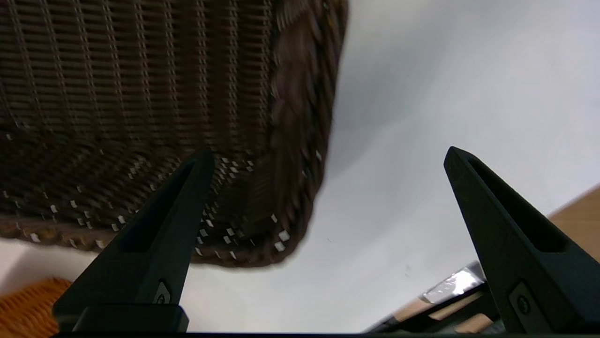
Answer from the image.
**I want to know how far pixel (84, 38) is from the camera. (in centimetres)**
21.3 cm or so.

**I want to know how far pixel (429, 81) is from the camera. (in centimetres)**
23.8 cm or so.

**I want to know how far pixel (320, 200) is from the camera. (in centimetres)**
27.2 cm or so.

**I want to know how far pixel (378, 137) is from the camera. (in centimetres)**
25.3 cm or so.

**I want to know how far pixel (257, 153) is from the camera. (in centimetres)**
23.3 cm or so.

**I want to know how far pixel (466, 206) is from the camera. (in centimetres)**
10.8 cm or so.

